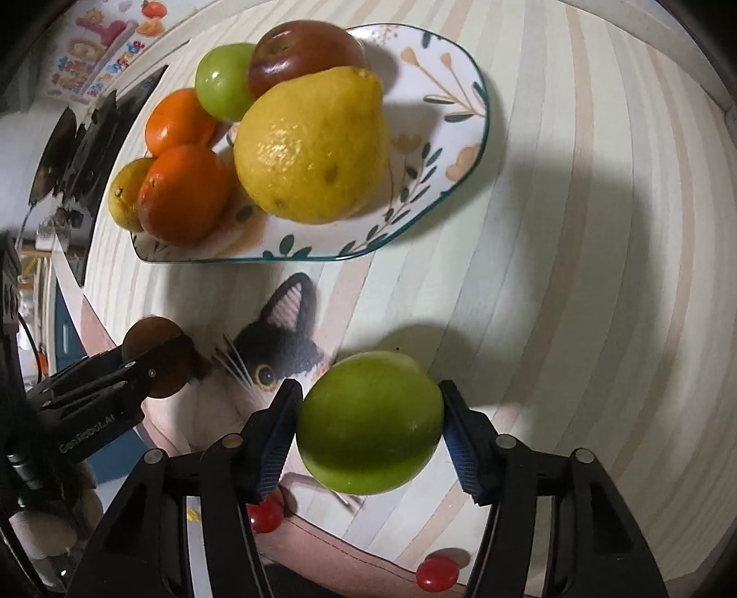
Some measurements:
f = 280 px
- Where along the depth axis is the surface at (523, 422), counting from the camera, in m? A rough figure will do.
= 0.11
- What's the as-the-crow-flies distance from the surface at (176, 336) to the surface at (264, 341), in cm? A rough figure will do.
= 6
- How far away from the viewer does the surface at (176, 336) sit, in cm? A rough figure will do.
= 14
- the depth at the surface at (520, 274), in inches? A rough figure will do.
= 4
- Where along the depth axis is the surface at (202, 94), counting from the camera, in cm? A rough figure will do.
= 11
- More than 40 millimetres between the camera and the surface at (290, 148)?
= Yep.
